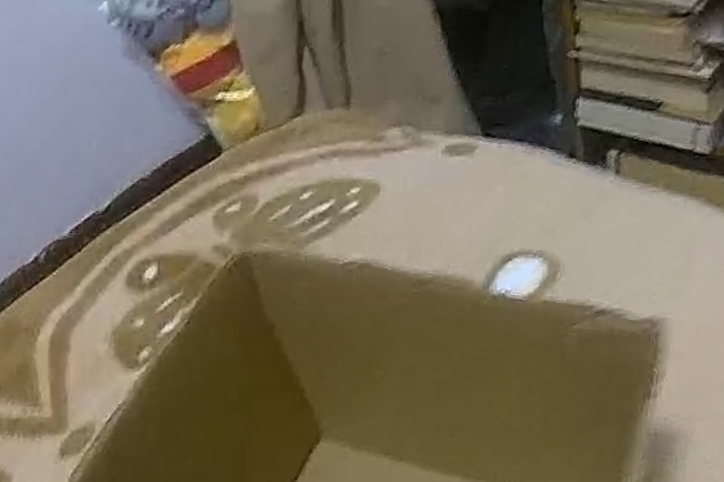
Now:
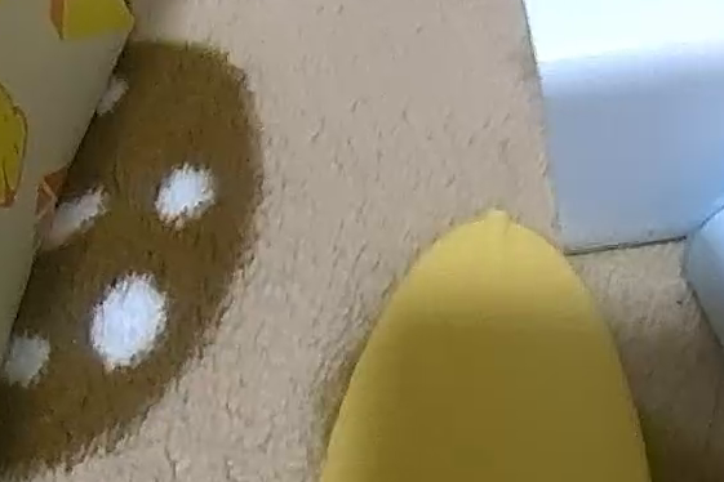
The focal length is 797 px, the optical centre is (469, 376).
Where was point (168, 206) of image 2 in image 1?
out of view
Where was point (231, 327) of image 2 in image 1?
out of view
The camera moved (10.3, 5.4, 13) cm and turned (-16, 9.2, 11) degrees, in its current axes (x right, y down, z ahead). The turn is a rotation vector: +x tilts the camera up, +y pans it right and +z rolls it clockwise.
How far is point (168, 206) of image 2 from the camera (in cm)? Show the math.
Match in image 1: out of view, so can't triangulate
Depth by eye ~ 15.1 cm
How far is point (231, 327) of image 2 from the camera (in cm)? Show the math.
Match in image 1: out of view, so can't triangulate
Depth by eye ~ 13.8 cm
